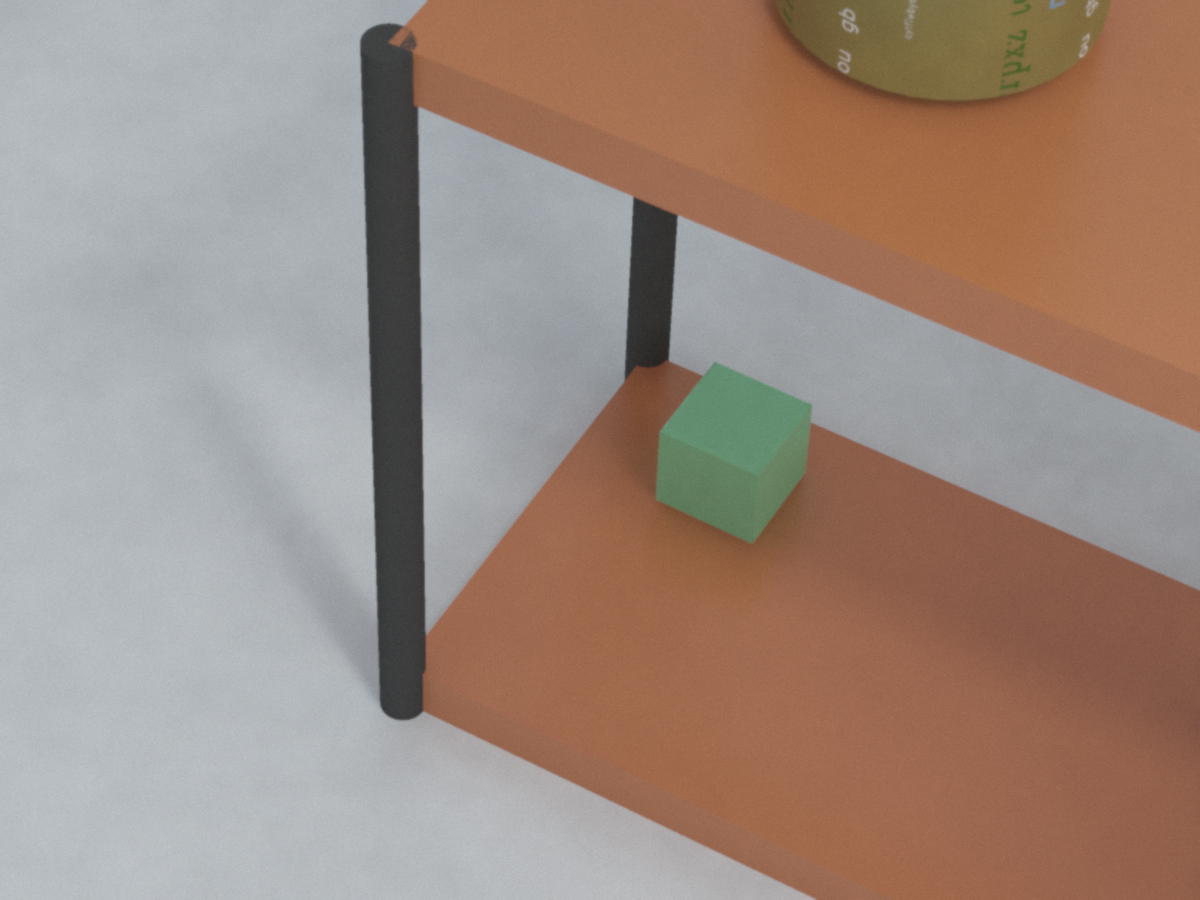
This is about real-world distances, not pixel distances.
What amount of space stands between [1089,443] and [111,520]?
1.057 ft

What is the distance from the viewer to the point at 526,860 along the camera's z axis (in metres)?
1.058

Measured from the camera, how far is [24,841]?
1058 millimetres

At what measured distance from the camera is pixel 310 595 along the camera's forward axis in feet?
3.687

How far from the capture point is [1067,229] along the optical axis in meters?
0.856

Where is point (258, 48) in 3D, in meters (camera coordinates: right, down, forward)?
(-0.125, -0.146, 1.294)

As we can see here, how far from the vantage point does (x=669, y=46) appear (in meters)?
0.896

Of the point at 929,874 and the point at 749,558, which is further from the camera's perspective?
the point at 749,558

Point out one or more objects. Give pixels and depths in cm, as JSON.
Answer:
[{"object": "cube", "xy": [733, 452], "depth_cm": 109.8}]

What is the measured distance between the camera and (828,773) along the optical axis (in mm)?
1061

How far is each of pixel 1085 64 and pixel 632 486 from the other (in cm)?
28.5

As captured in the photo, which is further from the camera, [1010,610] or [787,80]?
[1010,610]

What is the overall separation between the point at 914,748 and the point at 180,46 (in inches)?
16.15

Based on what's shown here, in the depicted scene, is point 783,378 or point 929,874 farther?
point 783,378

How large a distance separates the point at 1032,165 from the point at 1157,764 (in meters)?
0.263

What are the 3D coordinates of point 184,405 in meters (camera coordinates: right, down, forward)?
(-0.138, -0.015, 1.176)

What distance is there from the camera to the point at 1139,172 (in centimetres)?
87.0

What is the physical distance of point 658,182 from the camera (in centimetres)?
87.7
